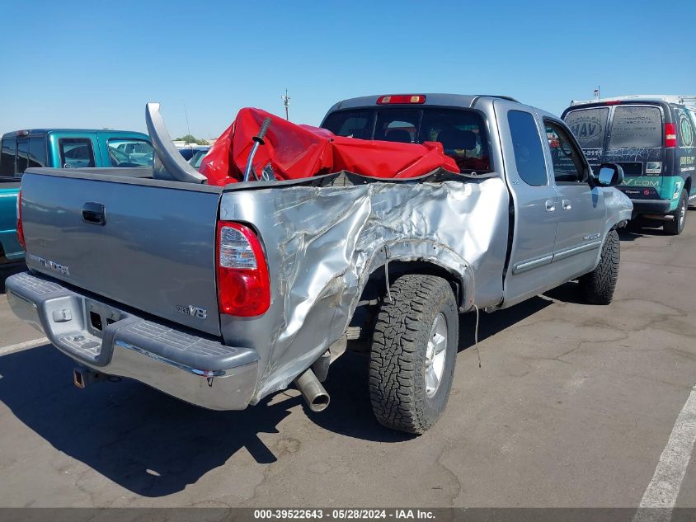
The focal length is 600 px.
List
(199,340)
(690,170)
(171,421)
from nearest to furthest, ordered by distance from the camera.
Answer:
(199,340) → (171,421) → (690,170)

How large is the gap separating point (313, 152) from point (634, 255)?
737 centimetres

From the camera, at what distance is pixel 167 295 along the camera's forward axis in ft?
8.99

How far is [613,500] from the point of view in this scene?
115 inches

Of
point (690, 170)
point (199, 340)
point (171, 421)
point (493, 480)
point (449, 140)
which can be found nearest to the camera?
point (199, 340)

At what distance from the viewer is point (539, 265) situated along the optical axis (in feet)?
15.5

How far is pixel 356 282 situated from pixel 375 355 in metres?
0.52

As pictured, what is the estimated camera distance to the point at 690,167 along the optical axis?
36.0 ft

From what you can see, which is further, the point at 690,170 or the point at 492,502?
the point at 690,170

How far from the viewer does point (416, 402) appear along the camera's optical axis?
3.31 metres

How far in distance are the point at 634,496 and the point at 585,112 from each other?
893cm

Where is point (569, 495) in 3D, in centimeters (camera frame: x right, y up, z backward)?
(109, -115, -297)

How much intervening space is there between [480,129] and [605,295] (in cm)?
288

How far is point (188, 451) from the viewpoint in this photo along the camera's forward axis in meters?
3.39

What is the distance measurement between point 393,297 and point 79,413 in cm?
217

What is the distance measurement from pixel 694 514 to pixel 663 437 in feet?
2.59

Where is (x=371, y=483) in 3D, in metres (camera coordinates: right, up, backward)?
(0.12, -1.13, -3.05)

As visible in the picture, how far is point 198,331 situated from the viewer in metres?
2.67

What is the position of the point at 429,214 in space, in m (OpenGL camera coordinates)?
(0.47, 0.27, -3.52)

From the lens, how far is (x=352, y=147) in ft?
11.7

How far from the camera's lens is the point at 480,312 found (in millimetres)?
5894

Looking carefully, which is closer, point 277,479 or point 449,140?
point 277,479

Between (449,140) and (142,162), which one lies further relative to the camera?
(142,162)
